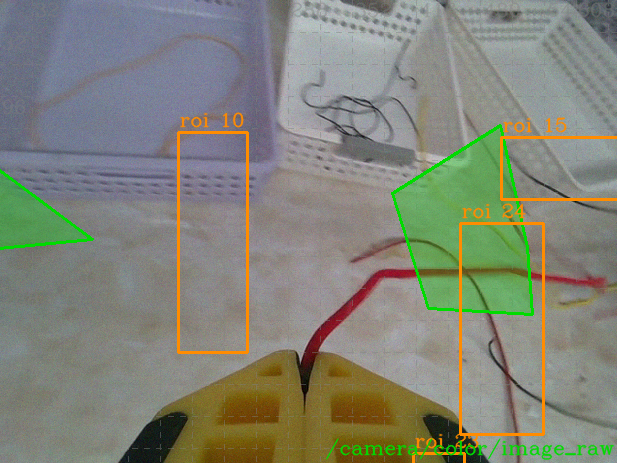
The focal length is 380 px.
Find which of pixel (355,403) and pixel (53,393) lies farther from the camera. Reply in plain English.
I think pixel (53,393).

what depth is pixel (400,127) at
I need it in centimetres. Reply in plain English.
Maybe 51.2 cm.

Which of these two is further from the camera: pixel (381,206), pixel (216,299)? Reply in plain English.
Pixel (381,206) is further.

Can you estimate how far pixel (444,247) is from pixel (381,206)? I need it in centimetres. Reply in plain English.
Around 8.8 cm, point to point.

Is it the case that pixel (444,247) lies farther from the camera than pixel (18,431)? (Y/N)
Y

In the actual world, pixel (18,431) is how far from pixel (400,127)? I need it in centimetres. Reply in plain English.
Straight line: 50.7 cm.

